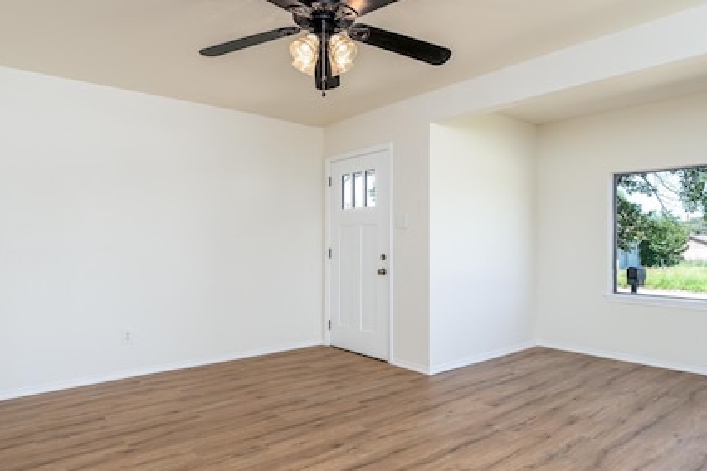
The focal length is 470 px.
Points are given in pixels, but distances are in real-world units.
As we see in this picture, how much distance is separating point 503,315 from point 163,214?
3.60 m

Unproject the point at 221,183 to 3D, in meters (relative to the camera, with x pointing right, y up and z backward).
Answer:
(-1.34, 0.53, -4.75)

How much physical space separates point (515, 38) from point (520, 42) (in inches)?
2.9

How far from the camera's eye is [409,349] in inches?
178

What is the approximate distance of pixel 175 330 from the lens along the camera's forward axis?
4429mm

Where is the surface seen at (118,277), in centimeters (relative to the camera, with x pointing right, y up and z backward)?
(-207, -37, -411)

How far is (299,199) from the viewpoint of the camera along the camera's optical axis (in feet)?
17.6

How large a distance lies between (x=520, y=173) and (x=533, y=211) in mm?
518

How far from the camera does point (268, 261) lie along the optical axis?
5.09 m

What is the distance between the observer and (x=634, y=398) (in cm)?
373

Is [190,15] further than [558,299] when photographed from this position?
No

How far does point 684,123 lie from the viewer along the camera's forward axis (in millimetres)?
4534

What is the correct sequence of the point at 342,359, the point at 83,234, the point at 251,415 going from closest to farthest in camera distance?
1. the point at 251,415
2. the point at 83,234
3. the point at 342,359

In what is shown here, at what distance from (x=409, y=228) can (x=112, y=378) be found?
2981 mm

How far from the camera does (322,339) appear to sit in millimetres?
5515

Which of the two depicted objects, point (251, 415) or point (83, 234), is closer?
point (251, 415)

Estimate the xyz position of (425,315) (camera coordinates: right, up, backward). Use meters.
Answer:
(0.66, -0.74, -4.39)

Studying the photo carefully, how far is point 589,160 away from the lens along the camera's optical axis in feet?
16.9

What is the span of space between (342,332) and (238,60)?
3.08 meters

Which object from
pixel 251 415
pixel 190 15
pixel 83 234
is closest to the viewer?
pixel 190 15

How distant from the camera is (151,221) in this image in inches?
169

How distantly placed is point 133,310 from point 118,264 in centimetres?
44

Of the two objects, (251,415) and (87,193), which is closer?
(251,415)
